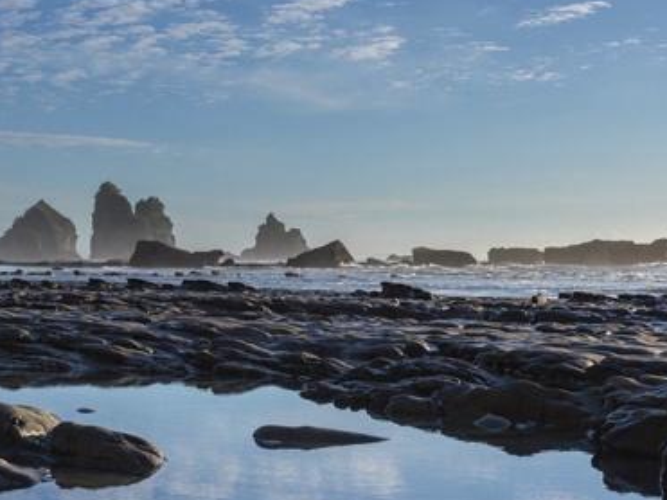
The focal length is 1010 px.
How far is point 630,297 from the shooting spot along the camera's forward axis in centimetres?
4806

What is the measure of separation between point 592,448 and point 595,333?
1341cm

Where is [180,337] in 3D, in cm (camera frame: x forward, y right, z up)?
(2076, -315, -180)

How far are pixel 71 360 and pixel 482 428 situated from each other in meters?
8.47

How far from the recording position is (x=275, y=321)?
1036 inches

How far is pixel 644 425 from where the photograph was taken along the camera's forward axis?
11.3 m

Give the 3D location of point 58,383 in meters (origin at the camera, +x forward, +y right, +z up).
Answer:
(15.77, -4.32, -2.10)

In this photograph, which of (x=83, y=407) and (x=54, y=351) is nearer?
(x=83, y=407)

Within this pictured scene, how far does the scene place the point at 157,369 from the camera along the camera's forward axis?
17792mm

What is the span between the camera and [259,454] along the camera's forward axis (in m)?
10.1

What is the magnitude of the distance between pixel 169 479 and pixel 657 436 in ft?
18.0

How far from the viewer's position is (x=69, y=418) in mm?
12208

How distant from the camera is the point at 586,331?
2548cm

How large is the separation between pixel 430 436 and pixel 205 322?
11.8 m

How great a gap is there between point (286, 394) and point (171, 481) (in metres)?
6.81

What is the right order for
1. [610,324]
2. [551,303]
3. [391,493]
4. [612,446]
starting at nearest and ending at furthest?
1. [391,493]
2. [612,446]
3. [610,324]
4. [551,303]

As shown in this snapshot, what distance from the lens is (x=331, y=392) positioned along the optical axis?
15.4 metres

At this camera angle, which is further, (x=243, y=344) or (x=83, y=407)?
(x=243, y=344)

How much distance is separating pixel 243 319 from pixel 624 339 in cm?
1054

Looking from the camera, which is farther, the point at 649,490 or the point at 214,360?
the point at 214,360

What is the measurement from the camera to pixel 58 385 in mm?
15534

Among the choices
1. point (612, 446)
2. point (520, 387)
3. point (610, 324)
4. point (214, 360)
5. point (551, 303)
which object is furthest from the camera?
point (551, 303)

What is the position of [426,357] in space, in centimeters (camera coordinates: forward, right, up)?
(1795, 165, -189)
